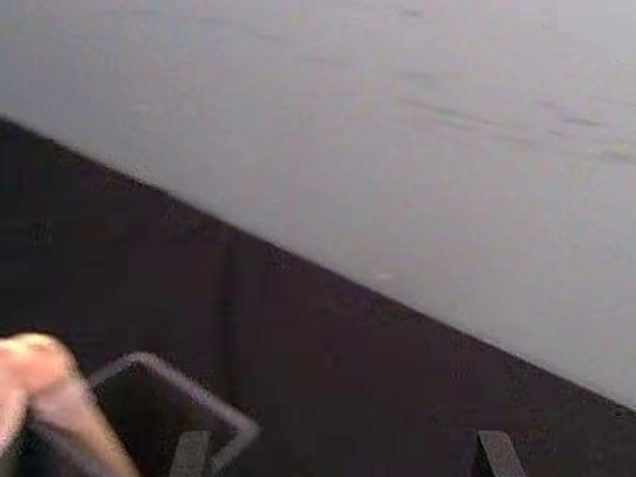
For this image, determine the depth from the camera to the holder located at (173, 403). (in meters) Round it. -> About 0.26 meters.
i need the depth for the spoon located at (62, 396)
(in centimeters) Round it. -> I'd say 22 centimeters.
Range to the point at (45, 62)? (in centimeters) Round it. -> 69 centimeters from the camera.
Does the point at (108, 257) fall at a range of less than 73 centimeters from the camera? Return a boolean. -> true
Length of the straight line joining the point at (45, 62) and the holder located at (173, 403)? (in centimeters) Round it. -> The distance is about 56 centimeters.
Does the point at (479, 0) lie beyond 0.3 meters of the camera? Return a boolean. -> true
